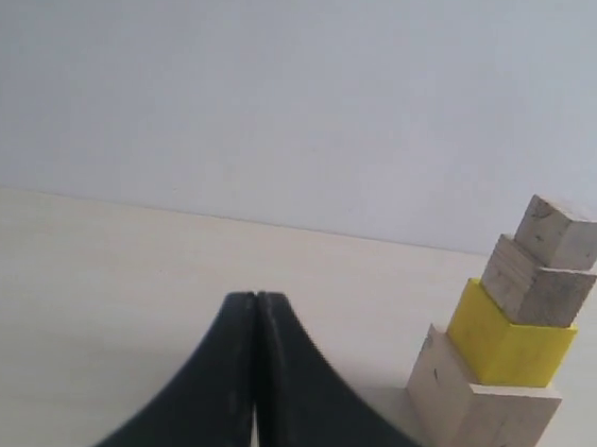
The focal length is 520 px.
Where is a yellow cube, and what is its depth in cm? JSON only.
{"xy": [506, 353], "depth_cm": 39.9}
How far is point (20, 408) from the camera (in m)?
0.405
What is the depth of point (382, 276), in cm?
68.2
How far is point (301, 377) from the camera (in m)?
0.081
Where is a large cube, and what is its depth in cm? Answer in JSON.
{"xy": [487, 425], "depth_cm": 42.1}
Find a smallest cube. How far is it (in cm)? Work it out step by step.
Location: (558, 234)
Edge pixels: (549, 267), (568, 207)
Size in pixels = √((568 - 549)² + (267 - 207)²) = 63 px
Physical size ≈ 4.3 cm
Distance from the camera = focal length × physical size / size in pixels = 520 × 4.3 / 63 = 35.5 cm
